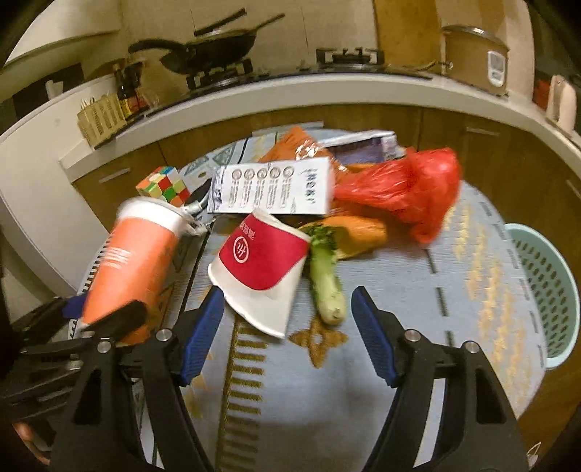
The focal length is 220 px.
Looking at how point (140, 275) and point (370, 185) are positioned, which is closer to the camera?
point (140, 275)

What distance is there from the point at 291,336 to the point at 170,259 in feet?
0.360

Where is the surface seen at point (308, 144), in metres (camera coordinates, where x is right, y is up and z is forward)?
(0.022, 0.104, 0.240)

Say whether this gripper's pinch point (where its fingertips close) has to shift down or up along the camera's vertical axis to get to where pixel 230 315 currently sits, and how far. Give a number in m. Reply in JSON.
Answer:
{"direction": "down", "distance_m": 0.032}

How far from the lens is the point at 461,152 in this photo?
425 mm

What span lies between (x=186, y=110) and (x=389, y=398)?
523 millimetres

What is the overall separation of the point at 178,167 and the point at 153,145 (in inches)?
3.38

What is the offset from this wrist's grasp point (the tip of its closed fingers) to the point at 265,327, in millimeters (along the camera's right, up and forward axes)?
(-18, -28, 19)

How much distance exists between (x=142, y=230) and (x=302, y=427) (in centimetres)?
18.0

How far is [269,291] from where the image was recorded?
150 mm

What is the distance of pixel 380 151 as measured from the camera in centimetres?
25.2

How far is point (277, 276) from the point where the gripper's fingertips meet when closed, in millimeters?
23

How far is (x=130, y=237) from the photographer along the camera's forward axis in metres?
0.133

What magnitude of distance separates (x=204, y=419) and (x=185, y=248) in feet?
0.622

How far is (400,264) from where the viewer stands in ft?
0.594

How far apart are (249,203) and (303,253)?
0.295ft

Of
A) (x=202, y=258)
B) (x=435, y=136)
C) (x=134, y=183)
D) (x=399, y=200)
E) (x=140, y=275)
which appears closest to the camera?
(x=140, y=275)

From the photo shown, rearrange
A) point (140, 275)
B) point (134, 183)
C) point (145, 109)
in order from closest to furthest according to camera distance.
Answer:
point (140, 275)
point (134, 183)
point (145, 109)

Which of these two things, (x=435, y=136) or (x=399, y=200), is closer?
(x=399, y=200)

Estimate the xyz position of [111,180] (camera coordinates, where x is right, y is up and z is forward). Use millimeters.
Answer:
(-507, 159, 474)

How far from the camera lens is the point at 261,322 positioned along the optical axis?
0.150 metres

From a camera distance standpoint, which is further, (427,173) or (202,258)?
(202,258)

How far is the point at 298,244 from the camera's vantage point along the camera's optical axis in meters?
0.153

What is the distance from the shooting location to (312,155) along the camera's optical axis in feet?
0.770

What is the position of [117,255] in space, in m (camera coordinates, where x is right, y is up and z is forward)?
(-0.123, -0.014, 0.124)

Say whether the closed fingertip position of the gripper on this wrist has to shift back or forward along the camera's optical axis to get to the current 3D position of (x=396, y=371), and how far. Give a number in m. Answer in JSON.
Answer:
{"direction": "back", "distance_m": 0.070}

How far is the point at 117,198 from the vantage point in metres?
0.521
